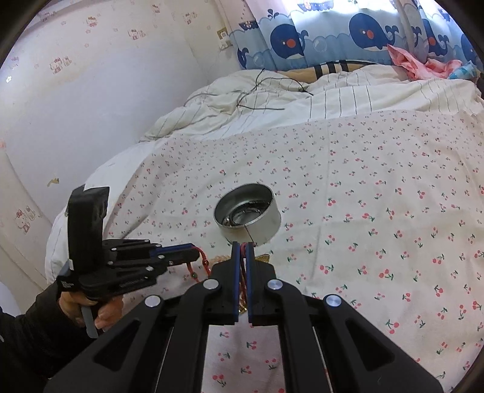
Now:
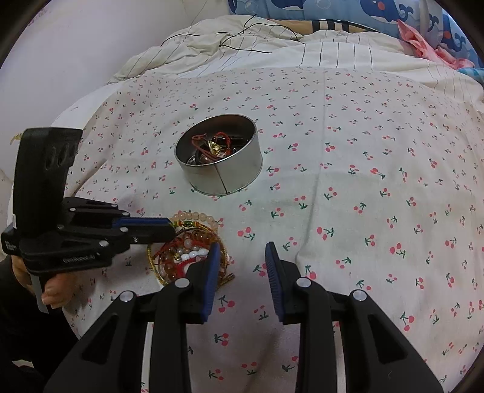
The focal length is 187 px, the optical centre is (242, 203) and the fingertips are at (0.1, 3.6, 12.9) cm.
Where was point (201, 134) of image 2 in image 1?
[232, 200]
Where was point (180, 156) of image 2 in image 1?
[218, 219]
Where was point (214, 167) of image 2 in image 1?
[244, 228]
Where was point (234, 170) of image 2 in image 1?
[259, 228]
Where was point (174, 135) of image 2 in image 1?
[208, 198]
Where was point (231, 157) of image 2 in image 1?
[258, 220]
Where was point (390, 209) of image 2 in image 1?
[379, 243]
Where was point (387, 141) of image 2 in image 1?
[379, 186]
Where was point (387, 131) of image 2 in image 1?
[380, 176]
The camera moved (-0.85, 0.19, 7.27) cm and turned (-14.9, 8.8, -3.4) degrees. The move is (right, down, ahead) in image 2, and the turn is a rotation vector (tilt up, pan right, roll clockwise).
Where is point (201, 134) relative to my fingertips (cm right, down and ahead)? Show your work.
Same point in image 1: (232, 200)
Lens distortion: too large to triangulate
Depth by eye ~ 23.4 cm
Right of the camera ~ -5.5 cm
Down from the camera ~ -9.2 cm
Offset = (right, down, depth) - fingertips = (-5.5, -9.2, 23.4) - (0.1, 3.6, 12.9) = (-5.6, -12.8, 10.5) cm
Between the fingers? no
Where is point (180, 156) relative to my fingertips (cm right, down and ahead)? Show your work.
Same point in image 1: (218, 219)
Lens distortion: too large to triangulate
Depth by eye ~ 20.9 cm
Right of the camera ~ -7.5 cm
Down from the camera ~ -5.6 cm
Offset = (right, down, depth) - fingertips = (-7.5, -5.6, 20.9) - (0.1, 3.6, 12.9) = (-7.6, -9.2, 8.0) cm
Between the fingers? no
